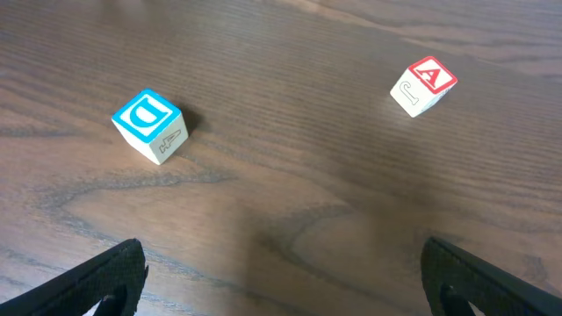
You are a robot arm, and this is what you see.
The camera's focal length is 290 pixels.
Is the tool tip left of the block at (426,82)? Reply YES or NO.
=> YES
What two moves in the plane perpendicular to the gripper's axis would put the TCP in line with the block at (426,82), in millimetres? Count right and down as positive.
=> 108, -35
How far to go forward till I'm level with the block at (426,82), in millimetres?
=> 141
